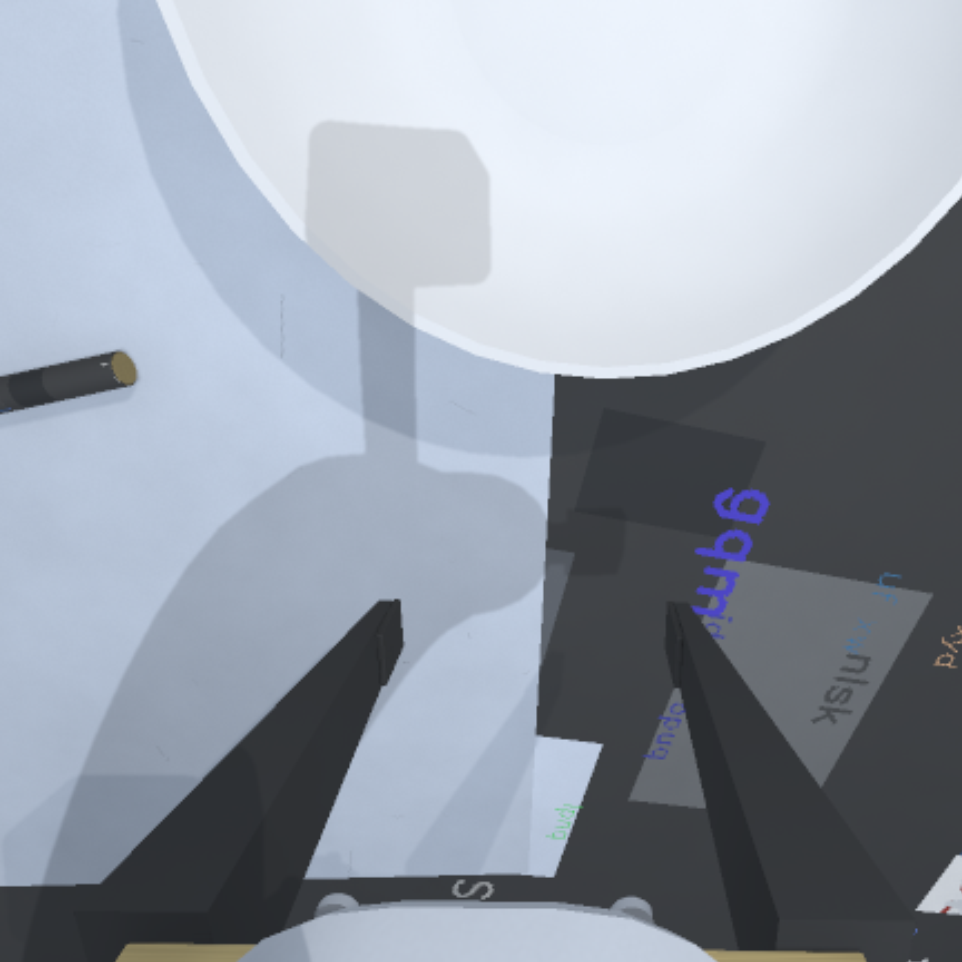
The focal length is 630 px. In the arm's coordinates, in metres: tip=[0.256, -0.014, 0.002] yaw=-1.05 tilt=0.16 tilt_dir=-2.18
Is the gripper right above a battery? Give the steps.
Battery: at (50, 384)
Spot straight below the gripper: (531, 512)
Error right in the image ≈ -0.135 m
Error up in the image ≈ 0.054 m
Image right, in the arm's axes = (cos(yaw), sin(yaw)) = (cos(-1.05), sin(-1.05)) = (0.498, -0.867)
Image up, in the arm's axes = (-sin(yaw), cos(yaw)) = (0.867, 0.498)
Move = error right * image right + error up * image up = -0.135 * (0.498, -0.867) + 0.054 * (0.867, 0.498) = (-0.020, 0.144) m
Target = tip + move = (0.256, -0.014) + (-0.020, 0.144) = (0.236, 0.130) m
Distance to move = sqrt((-0.020)^2 + 0.144^2) = 0.145 m
Lined up (within 0.02 m)? 0.145 >= 0.02, so no
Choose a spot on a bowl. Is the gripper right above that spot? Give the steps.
Bowl: at (613, 99)
Spot straight below the gripper: (531, 512)
Error right in the image ≈ 0.024 m
Error up in the image ≈ 0.126 m
Image right, in the arm's axes = (cos(yaw), sin(yaw)) = (cos(-1.05), sin(-1.05)) = (0.498, -0.867)
Image up, in the arm's axes = (-sin(yaw), cos(yaw)) = (0.867, 0.498)
Move = error right * image right + error up * image up = 0.024 * (0.498, -0.867) + 0.126 * (0.867, 0.498) = (0.121, 0.042) m
Target = tip + move = (0.256, -0.014) + (0.121, 0.042) = (0.377, 0.028) m
Distance to move = sqrt(0.121^2 + 0.042^2) = 0.128 m
Lined up (within 0.02 m)? 0.128 >= 0.02, so no
